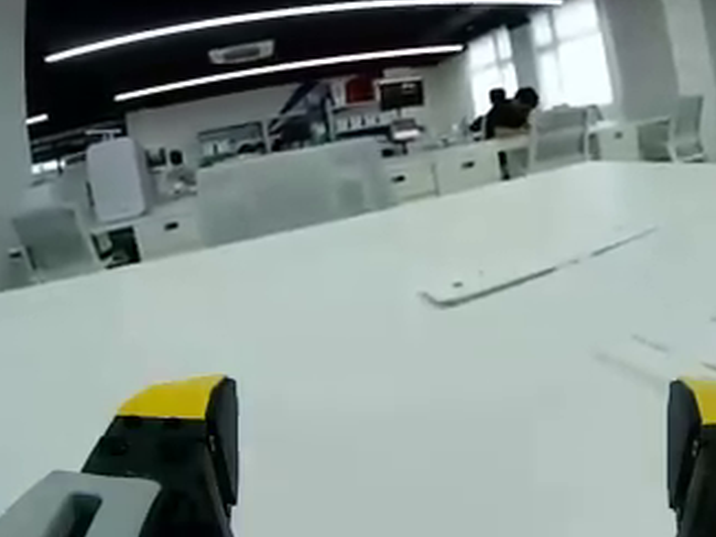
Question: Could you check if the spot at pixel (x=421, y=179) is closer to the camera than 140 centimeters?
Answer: No.

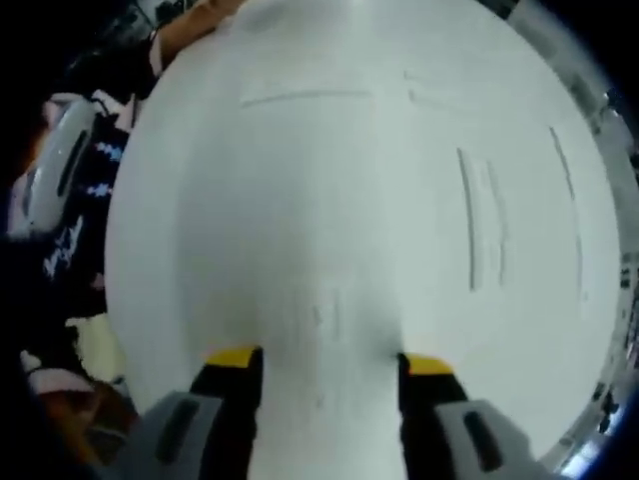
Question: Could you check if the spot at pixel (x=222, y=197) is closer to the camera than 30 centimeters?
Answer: Yes.

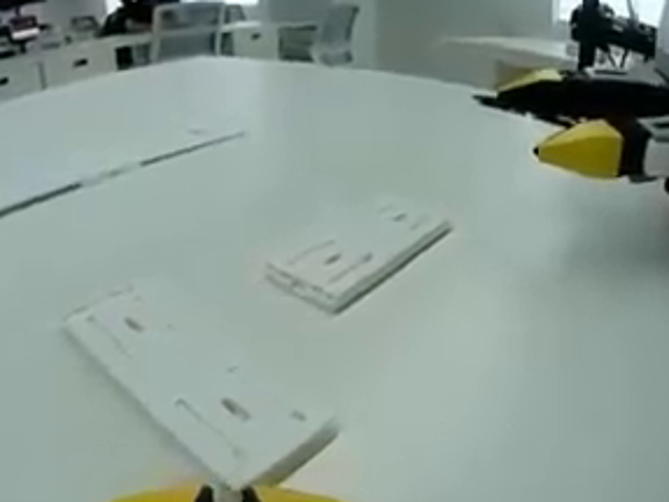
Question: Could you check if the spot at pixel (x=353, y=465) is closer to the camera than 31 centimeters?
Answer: Yes.

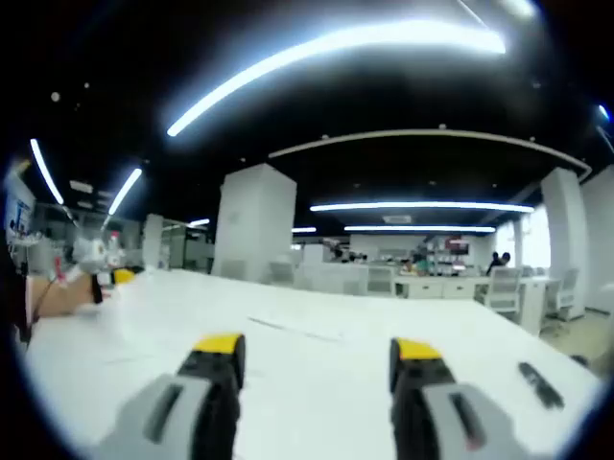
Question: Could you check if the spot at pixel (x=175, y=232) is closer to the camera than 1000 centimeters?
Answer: Yes.

